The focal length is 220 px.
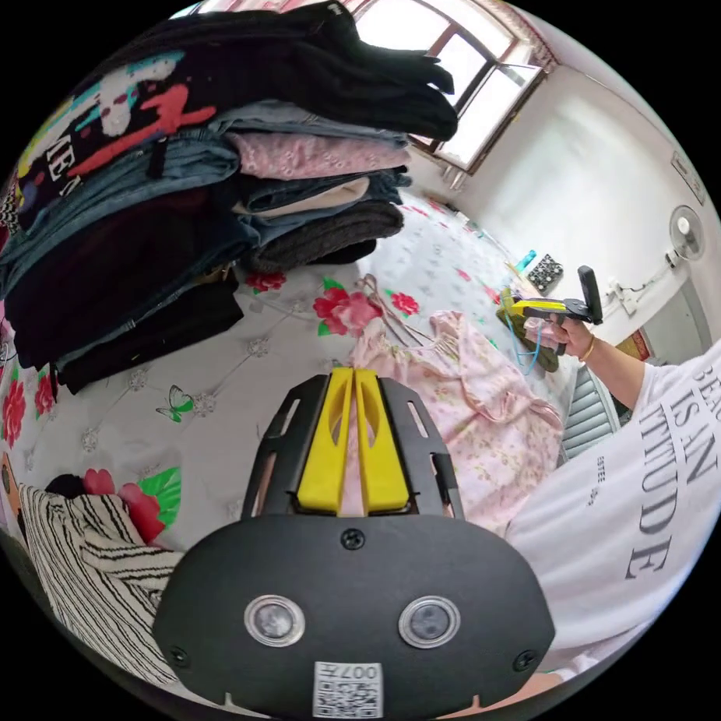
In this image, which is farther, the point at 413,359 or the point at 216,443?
the point at 413,359

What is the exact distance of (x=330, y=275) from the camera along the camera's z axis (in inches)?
18.97

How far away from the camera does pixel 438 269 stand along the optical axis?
29.31 inches

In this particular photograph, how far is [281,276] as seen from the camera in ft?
1.390

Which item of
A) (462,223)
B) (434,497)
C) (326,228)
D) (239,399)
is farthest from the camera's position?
(462,223)

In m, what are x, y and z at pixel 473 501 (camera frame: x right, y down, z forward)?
(0.181, 0.221, 0.274)

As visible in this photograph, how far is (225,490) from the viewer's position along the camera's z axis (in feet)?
0.659

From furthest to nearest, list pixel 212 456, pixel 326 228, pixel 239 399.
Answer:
pixel 326 228 > pixel 239 399 > pixel 212 456

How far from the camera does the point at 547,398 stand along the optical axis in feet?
1.997

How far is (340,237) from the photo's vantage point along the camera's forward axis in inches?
16.60

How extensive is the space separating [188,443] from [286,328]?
0.234 meters

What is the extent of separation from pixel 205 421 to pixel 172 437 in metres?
0.052

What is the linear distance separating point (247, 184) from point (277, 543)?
0.367 m

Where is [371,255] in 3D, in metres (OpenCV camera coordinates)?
(0.033, -0.308, 0.603)

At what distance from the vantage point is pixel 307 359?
34.2cm

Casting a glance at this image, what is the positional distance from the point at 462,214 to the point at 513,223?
49.9cm

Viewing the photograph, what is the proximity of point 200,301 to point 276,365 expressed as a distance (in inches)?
6.29

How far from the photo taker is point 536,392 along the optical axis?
0.589 meters

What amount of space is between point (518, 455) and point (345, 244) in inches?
22.77

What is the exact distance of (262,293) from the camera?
0.379 metres

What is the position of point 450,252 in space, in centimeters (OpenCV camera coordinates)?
(42.9, -51.7, 92.8)
